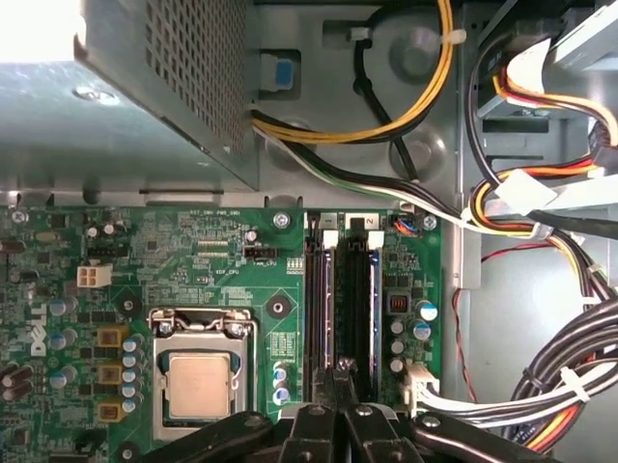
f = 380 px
[INFO] greater camera distance (the processor socket @ (199, 380), the point at (371, 426)): The processor socket @ (199, 380)
[INFO] distance camera to the green motherboard @ (193, 250): 190mm
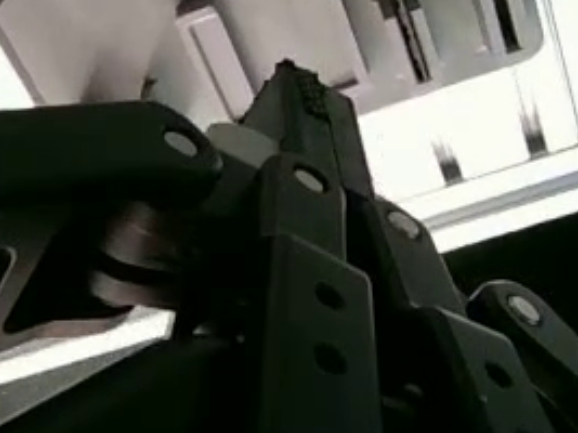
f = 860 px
[INFO] greater camera distance (the point at (343, 100), the point at (442, 304)): The point at (343, 100)
[INFO] distance camera to the point at (364, 295): 101mm
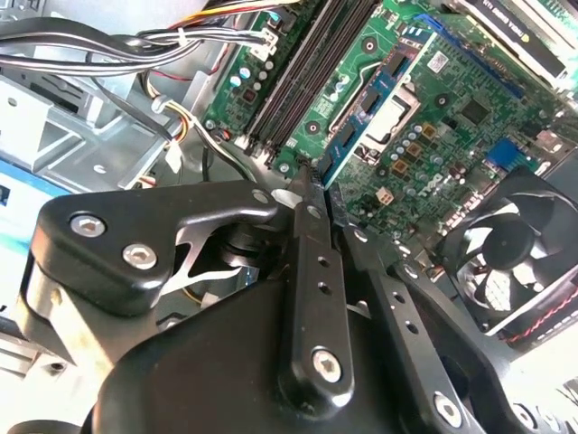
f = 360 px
[INFO] greater camera distance (the point at (389, 43), the stick @ (361, 118)): The point at (389, 43)
[INFO] distance camera to the point at (45, 150): 172mm
